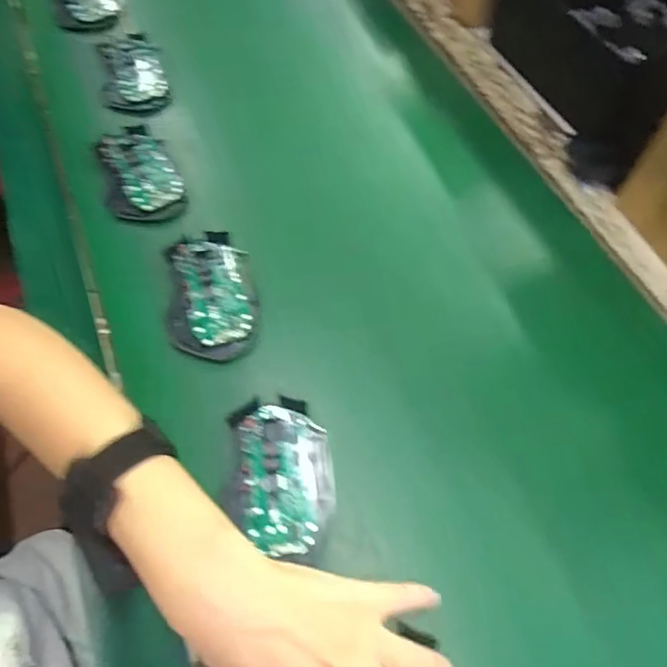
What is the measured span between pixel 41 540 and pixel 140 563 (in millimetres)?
263

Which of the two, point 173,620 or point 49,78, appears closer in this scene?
point 173,620

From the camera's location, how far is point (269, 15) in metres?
1.273

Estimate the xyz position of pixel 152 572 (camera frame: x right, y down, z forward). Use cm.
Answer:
(-9.0, 11.8, 27.0)

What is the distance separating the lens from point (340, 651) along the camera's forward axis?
26.4 centimetres

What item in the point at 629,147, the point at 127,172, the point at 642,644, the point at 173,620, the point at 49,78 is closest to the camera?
the point at 173,620

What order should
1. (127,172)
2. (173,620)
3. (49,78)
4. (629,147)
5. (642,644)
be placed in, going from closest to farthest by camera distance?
1. (173,620)
2. (642,644)
3. (629,147)
4. (127,172)
5. (49,78)

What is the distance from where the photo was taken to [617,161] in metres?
0.485

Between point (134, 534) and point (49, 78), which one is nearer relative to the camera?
point (134, 534)

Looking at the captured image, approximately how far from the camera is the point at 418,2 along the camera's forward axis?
66.1 centimetres

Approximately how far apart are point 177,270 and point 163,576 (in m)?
0.255

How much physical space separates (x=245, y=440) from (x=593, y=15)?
628 mm

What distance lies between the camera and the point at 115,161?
53.4 centimetres

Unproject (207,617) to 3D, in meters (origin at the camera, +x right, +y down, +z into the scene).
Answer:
(-0.060, 0.135, 0.259)

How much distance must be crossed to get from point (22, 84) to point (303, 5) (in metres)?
0.768

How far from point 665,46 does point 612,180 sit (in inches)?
11.26

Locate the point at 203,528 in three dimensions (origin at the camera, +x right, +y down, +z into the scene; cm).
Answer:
(-6.6, 9.9, 27.7)

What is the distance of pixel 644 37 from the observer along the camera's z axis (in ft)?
2.085

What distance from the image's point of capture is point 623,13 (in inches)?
24.70

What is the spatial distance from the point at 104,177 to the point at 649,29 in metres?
0.625

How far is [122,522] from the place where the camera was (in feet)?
0.913

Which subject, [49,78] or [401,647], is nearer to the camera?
[401,647]

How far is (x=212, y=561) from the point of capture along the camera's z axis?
26.7 cm
